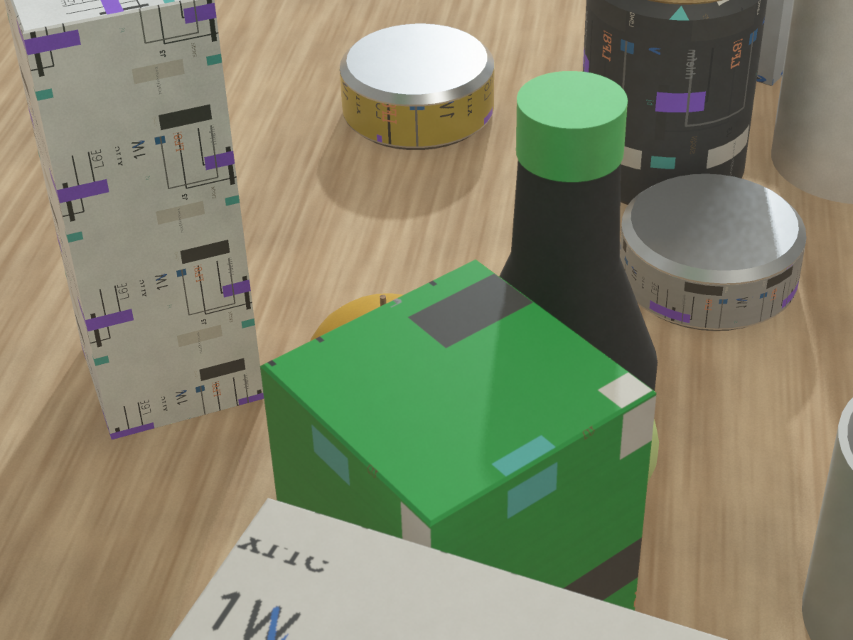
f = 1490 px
point (546, 414) range from camera (mm): 360
d_depth(the can seen at (417, 87), point (161, 180)) (mm): 222
farther of point (781, 29) and point (379, 534): point (781, 29)
